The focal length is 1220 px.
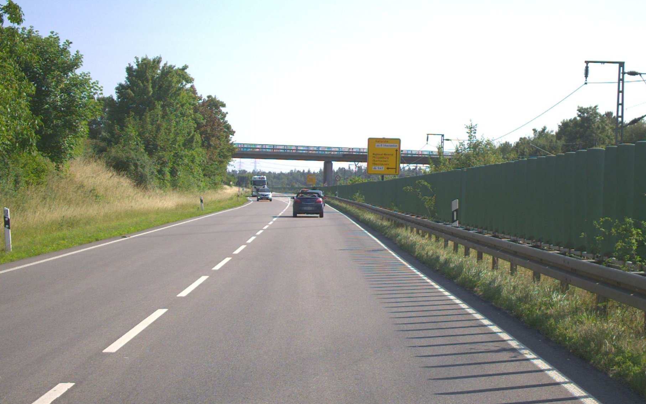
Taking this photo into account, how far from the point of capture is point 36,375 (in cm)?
1024

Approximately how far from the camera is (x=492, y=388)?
9591 millimetres

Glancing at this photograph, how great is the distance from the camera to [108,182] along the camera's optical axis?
6240 centimetres

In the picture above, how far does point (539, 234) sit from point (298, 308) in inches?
160

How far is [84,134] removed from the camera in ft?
188

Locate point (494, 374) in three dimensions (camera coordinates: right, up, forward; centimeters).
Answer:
(143, -142, 1016)

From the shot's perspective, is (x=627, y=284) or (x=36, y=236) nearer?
(x=627, y=284)

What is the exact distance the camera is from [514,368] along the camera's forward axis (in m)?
10.5

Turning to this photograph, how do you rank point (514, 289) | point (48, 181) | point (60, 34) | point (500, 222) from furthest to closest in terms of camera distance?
point (60, 34), point (48, 181), point (500, 222), point (514, 289)

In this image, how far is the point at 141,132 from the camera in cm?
7984

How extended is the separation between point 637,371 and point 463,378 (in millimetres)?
1414

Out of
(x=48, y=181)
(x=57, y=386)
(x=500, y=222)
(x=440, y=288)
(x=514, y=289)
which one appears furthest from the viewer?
(x=48, y=181)

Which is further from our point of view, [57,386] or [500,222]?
[500,222]

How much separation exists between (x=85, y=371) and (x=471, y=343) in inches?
156

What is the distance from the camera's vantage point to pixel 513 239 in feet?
67.0

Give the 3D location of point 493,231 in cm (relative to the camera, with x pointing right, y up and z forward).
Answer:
(316, -55, 2266)

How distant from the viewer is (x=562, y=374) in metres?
10.2

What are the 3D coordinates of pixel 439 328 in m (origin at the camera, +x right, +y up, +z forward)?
(1.27, -1.38, 13.40)

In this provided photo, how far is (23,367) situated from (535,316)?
6.18m

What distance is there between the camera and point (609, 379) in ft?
32.9

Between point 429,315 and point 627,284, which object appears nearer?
point 627,284

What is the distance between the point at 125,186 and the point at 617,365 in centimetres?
5899

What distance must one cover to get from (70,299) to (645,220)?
28.7 feet
